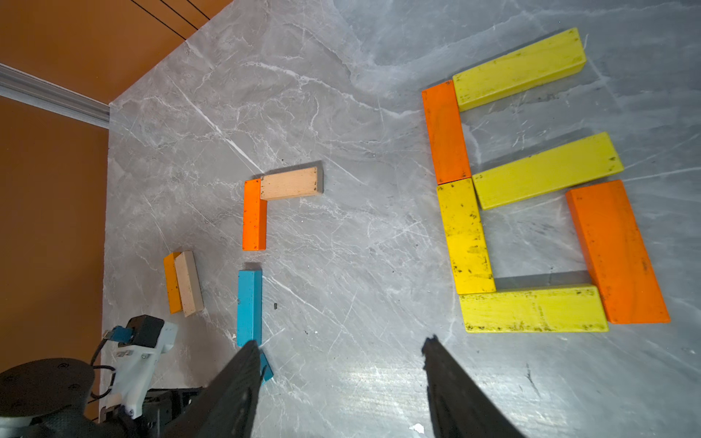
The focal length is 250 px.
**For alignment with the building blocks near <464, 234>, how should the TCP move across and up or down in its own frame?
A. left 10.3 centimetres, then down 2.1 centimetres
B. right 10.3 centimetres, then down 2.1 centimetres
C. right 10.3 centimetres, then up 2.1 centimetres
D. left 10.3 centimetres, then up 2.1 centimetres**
B

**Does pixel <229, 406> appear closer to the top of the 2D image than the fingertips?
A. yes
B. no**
B

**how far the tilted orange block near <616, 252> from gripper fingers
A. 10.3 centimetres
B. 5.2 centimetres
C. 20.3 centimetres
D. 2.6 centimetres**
C

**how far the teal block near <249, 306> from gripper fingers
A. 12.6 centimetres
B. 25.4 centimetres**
B

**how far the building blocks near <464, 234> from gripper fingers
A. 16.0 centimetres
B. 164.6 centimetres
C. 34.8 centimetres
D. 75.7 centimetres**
A

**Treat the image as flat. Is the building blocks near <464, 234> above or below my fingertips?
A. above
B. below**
A

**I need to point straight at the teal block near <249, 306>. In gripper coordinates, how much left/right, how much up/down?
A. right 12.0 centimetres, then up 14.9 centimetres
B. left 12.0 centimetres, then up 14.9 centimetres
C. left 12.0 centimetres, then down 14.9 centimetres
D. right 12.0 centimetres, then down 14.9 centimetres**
C

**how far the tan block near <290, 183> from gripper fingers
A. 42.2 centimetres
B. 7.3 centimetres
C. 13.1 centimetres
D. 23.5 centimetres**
D

